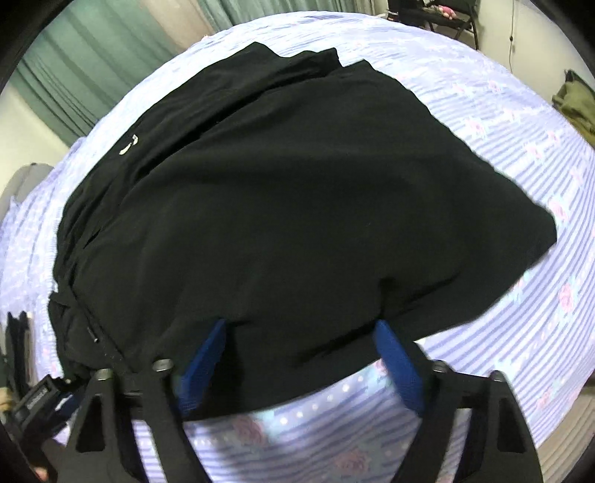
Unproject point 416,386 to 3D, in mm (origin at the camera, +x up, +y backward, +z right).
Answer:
(-45, -63, 40)

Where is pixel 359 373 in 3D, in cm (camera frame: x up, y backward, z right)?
(-5.5, -9.4, 2.7)

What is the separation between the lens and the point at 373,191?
120 millimetres

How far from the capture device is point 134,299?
132 mm

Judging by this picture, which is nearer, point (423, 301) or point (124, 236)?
point (423, 301)

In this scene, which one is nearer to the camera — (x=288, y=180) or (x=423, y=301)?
(x=423, y=301)

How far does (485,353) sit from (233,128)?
226 millimetres

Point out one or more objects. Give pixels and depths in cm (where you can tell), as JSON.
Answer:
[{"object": "olive garment", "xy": [576, 100]}, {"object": "chair", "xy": [446, 18]}, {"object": "pants", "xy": [297, 204], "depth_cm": 12.7}, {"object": "bed", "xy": [501, 167]}]

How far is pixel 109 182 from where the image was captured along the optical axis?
0.199 meters

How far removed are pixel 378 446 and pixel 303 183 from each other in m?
0.149

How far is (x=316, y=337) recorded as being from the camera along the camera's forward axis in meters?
0.100

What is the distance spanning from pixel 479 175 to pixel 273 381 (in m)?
0.171

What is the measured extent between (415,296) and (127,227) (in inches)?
8.54

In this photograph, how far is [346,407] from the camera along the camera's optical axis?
3.49 inches

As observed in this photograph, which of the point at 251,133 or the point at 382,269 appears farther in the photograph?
the point at 251,133

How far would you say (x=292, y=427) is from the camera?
0.090 meters

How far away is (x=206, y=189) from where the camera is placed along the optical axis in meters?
0.145

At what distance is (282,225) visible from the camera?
4.94 inches
